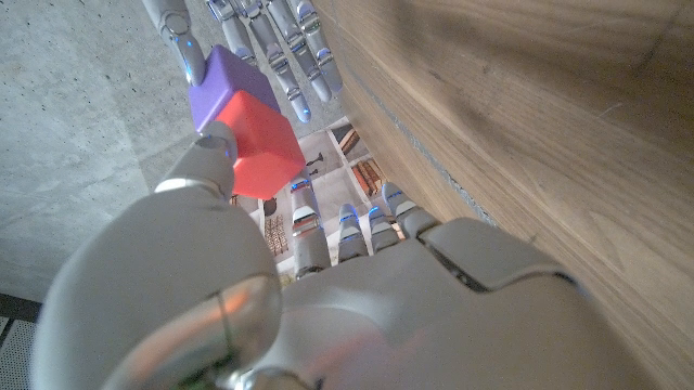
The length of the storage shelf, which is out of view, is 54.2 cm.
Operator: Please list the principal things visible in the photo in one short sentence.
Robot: The photo shows two robotic hands, a red block, a purple block, a wooden surface and a grey surface.
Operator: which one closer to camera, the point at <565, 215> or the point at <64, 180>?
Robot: The point at <565, 215> is closer.
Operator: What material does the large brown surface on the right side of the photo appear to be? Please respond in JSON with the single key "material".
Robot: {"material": "wood"}
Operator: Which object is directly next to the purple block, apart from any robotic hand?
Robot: The red block
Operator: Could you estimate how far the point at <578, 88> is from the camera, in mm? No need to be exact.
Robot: About 135 mm from the camera.
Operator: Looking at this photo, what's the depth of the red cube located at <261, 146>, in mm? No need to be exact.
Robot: Depth: 132 mm.
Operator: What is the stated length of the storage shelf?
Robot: The stated length of the storage shelf is 54.2 cm.
